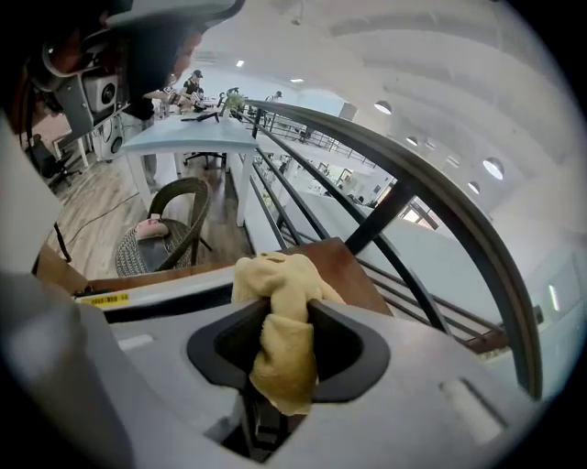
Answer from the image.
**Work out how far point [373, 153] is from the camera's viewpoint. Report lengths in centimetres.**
32.6 centimetres.

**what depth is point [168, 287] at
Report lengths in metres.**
0.111 metres.

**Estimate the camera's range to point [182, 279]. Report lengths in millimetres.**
123 millimetres.

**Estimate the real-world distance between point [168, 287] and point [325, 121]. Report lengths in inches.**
25.3 inches.

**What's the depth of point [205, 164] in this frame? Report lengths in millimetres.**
1843 millimetres.

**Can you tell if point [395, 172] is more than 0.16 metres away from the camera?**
Yes.

